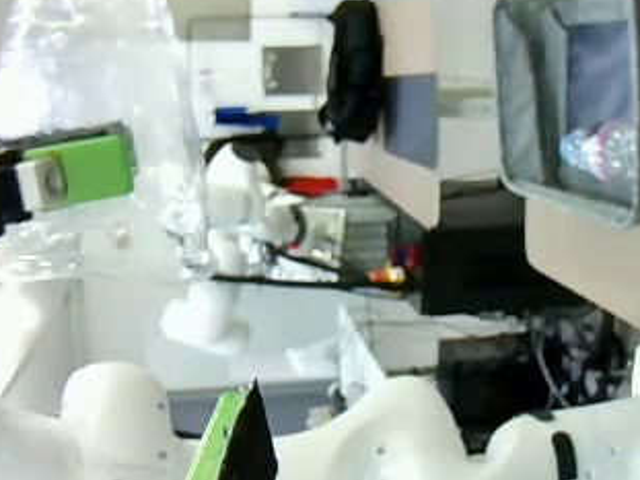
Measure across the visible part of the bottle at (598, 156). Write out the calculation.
True size ~ 5.0 cm
Edges: (598, 126), (598, 180)
Size in pixels = 180 - 126 = 54 px
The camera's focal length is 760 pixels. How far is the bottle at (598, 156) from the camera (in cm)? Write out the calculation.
Distance = focal length * true size / size in pixels = 760 * 5.0 / 54 = 70.4 cm
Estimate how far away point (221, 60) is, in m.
5.38
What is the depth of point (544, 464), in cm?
76.4
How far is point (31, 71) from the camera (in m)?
0.24
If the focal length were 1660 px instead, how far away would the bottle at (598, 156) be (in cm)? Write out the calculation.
Distance = focal length * true size / size in pixels = 1660 * 5.0 / 54 = 153.7 cm
